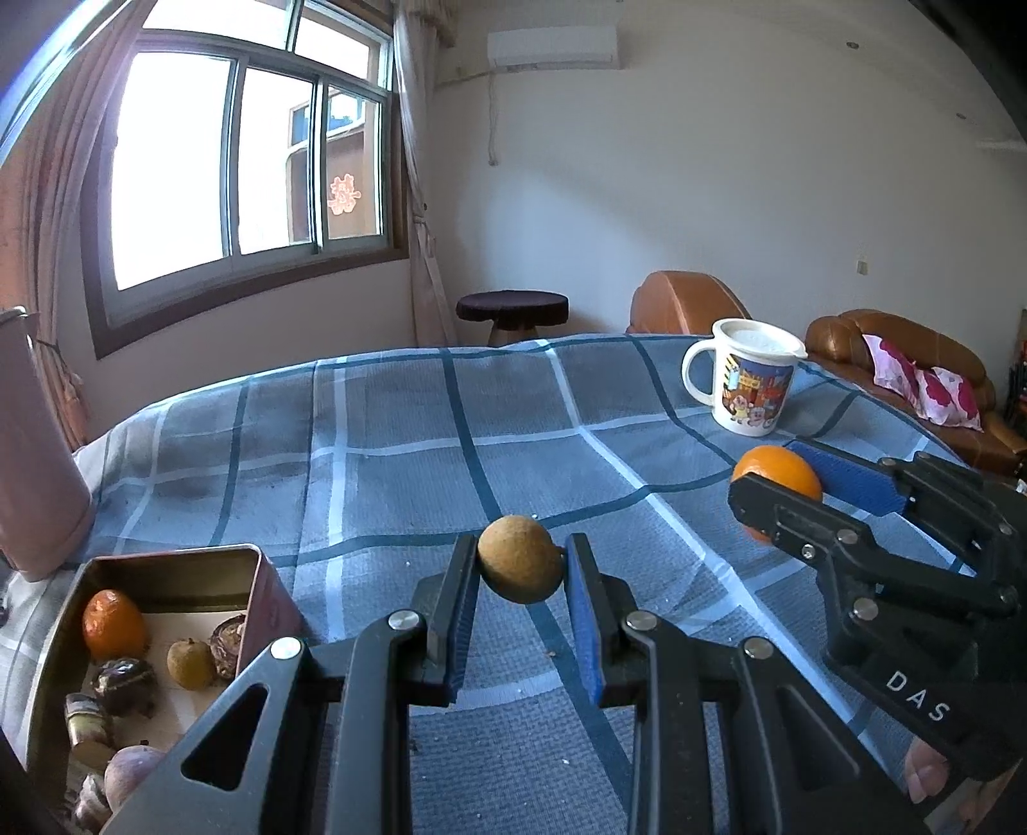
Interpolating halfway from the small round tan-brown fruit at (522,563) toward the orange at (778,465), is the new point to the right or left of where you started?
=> Right.
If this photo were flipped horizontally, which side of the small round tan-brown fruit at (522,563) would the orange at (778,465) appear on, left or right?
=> Left.
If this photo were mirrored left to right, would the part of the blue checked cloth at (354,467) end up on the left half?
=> No.
